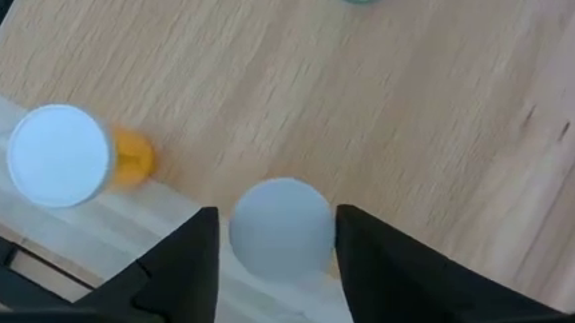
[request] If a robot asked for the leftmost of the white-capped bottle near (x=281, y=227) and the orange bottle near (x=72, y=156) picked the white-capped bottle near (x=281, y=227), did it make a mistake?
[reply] yes
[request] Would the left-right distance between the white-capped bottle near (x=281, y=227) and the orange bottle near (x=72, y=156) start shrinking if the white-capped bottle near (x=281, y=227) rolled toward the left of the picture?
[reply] yes
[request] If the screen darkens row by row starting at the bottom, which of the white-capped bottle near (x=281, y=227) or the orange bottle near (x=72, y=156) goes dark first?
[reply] the white-capped bottle
